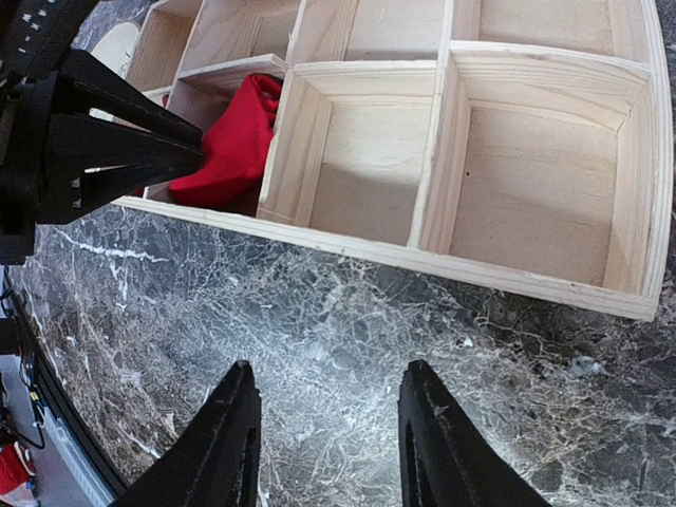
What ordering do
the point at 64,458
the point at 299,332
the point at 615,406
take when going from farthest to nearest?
the point at 64,458, the point at 299,332, the point at 615,406

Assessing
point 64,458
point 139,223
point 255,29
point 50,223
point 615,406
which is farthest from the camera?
point 64,458

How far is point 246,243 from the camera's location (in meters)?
0.21

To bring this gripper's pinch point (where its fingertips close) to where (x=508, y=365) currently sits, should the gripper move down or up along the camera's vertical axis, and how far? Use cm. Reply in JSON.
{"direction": "down", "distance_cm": 1.9}

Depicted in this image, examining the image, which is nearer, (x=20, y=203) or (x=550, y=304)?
(x=20, y=203)

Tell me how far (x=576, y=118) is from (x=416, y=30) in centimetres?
9.5

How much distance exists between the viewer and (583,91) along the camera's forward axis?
10.3cm

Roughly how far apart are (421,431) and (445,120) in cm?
9.7

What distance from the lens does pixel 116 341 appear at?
0.932 ft

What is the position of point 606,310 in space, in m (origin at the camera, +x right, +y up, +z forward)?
(0.079, -0.016, 0.081)

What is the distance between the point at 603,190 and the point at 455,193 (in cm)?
6.7

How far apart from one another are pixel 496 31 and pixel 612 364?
166mm

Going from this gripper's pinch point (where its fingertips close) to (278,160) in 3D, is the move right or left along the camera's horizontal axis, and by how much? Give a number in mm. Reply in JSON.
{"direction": "left", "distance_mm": 23}

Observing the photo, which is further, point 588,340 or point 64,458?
point 64,458

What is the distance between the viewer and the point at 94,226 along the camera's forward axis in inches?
12.54

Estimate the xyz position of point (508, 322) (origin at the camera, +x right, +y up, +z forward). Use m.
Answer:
(0.078, -0.029, 0.141)

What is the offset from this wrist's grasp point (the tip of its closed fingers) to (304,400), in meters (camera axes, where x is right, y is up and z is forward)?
(-0.014, -0.050, 0.106)

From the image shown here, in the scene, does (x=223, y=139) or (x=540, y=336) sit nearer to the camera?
(x=540, y=336)

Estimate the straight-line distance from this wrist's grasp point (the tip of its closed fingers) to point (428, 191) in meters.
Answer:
0.07

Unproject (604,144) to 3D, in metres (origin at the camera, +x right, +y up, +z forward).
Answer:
(0.121, 0.048, 0.121)

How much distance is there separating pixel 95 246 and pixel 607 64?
402 millimetres

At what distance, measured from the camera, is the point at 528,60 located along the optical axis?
9.8 cm

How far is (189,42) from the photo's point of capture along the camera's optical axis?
7.00 inches

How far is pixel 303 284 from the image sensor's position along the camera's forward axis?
0.19m

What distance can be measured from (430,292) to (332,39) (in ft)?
0.47

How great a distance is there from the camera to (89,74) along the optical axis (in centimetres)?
11.4

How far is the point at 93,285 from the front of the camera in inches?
12.30
